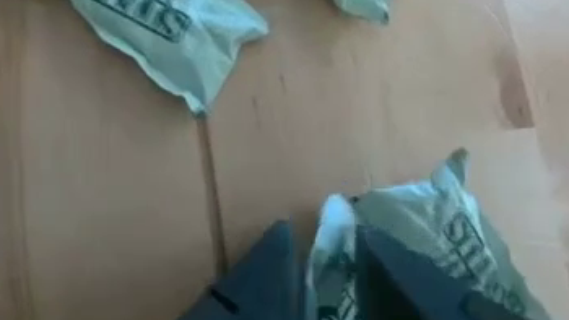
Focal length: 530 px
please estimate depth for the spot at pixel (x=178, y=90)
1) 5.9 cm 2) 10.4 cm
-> 2) 10.4 cm
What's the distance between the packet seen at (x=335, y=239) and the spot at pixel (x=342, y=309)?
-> 1.4 cm
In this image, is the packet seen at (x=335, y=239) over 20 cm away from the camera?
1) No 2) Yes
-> 1) No
